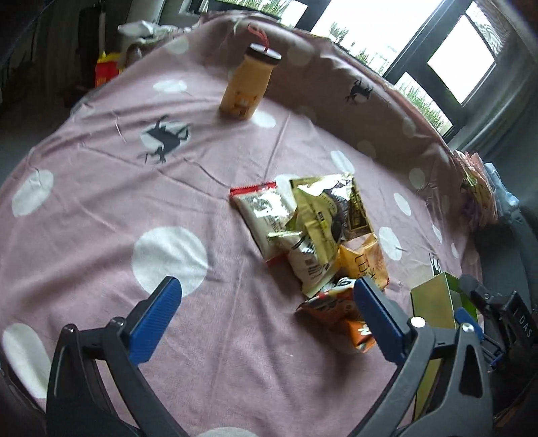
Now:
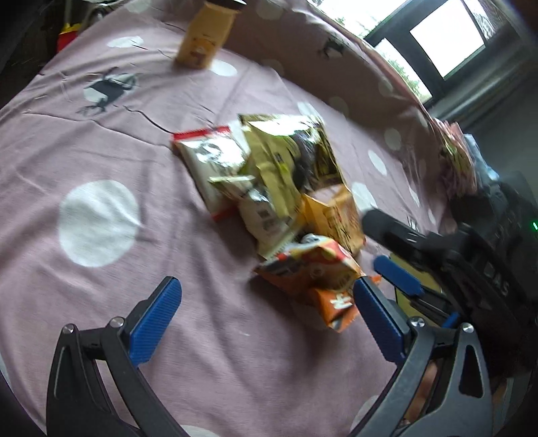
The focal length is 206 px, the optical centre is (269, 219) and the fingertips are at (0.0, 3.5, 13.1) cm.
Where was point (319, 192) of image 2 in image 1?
[352, 240]
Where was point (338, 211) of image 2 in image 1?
[366, 258]
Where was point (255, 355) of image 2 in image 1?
[296, 372]
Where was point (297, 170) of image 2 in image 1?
[335, 225]
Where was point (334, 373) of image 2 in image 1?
[357, 391]
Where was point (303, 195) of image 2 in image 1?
[339, 245]
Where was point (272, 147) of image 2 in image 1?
[316, 206]
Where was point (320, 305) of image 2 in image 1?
[350, 333]
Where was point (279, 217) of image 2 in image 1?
[321, 265]
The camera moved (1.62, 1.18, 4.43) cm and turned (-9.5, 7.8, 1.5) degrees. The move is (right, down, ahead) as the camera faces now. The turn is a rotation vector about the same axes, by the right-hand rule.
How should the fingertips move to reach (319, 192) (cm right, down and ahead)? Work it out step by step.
Same point in image 1: (352, 240)
Lens distortion: too large to triangulate
Depth by eye ≈ 21.2 cm
Right of the camera = (x - centre x) × depth / focal length = (319 - 269) × 21.2 / 206 = 5.1 cm
Down from the camera = (y - centre y) × depth / focal length = (192 - 219) × 21.2 / 206 = -2.8 cm
Offset = (right, down, depth) - fingertips = (5.1, -2.8, 21.2) - (0.0, 3.5, 13.1) = (5.1, -6.3, 8.1) cm
Between the fingers? no
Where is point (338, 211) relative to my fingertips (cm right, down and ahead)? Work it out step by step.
Same point in image 1: (366, 258)
Lens distortion: small
Without the rotation = (366, 258) rotated by (9.5, -7.8, -1.5) degrees = (333, 220)
Parallax in y = 220 - 211 = 9 px, too small to triangulate
Depth by eye ≈ 19.4 cm
Right of the camera ≈ 6.7 cm
Down from the camera ≈ -0.8 cm
Offset = (right, down, depth) - fingertips = (6.7, -0.8, 19.4) - (0.0, 3.5, 13.1) = (6.7, -4.3, 6.3) cm
Between the fingers? no
